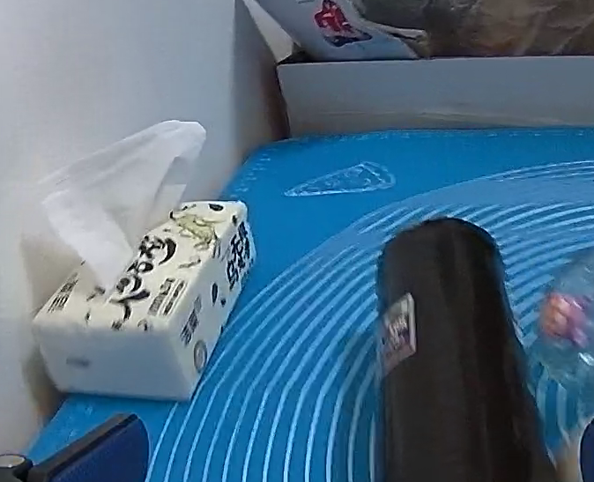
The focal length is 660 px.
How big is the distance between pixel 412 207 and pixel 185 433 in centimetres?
24.3

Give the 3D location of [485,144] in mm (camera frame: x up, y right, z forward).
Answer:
(85, 163, 555)

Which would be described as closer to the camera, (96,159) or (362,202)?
(96,159)

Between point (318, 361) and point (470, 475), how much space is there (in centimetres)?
16.3

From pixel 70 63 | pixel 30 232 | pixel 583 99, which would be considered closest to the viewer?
pixel 30 232

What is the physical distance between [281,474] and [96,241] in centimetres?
16.0

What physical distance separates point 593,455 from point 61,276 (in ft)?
1.108

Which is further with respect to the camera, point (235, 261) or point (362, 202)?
point (362, 202)

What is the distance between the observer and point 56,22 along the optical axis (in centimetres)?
37.7

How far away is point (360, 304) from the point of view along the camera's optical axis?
0.390 metres

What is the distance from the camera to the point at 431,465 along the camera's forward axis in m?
0.204

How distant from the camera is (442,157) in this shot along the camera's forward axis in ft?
1.795

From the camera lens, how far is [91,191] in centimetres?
36.1

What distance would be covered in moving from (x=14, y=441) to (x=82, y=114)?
0.206 meters

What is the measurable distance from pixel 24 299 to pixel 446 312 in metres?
0.238

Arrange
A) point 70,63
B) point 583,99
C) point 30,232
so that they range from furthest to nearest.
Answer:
1. point 583,99
2. point 70,63
3. point 30,232

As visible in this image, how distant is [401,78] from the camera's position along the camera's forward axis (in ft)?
1.953

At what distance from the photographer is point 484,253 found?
301 mm

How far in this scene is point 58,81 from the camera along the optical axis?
0.383 metres

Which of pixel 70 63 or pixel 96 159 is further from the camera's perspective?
pixel 70 63

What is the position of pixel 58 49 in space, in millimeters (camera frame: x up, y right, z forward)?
(119, -150, 380)

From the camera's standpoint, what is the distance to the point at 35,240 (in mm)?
368

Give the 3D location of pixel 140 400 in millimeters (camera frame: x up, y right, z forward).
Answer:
(-87, -88, 352)
